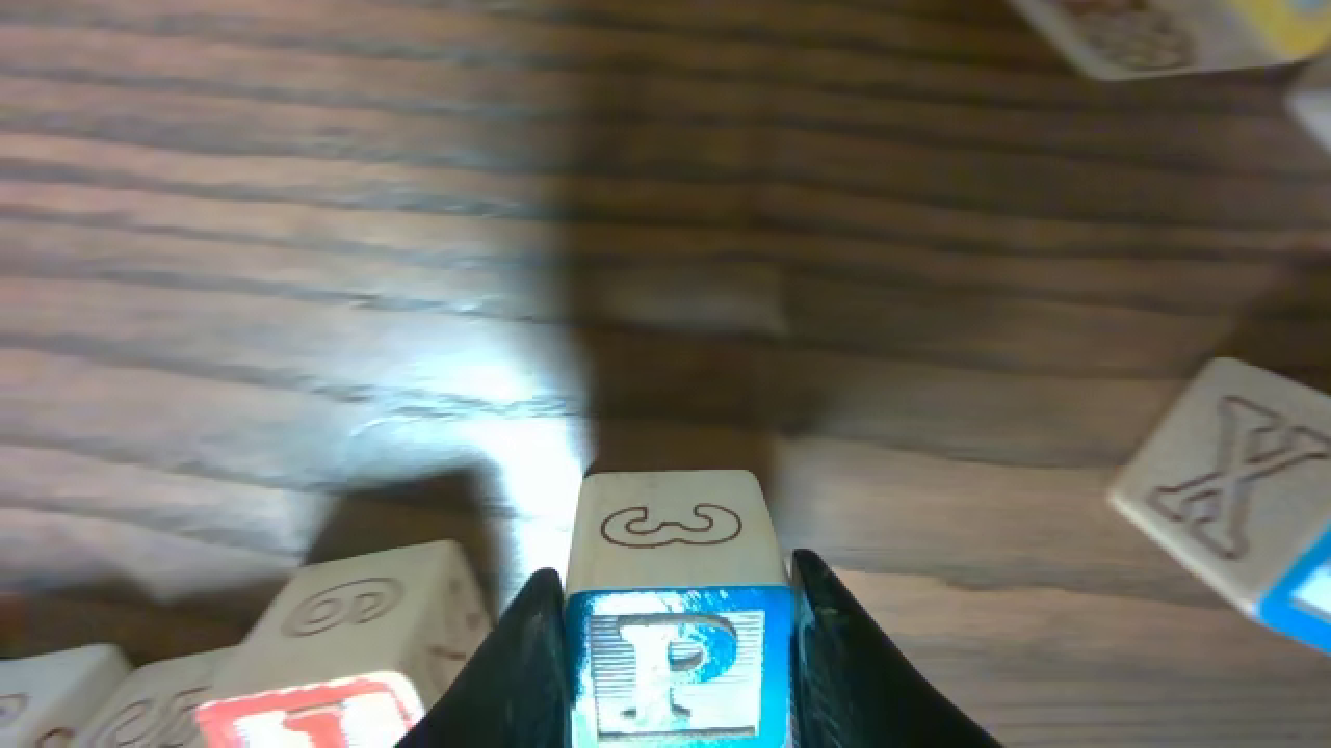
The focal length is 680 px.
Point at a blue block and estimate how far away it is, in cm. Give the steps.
Location: (676, 651)
Edges: (570, 666), (789, 666)
Size in pixels = 789 - 570 = 219 px
Physical size ≈ 2.8 cm
Distance = focal length * physical size / size in pixels = 680 * 2.8 / 219 = 8.7 cm
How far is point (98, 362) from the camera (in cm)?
10.4
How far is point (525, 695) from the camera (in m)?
0.067
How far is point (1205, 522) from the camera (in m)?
0.099
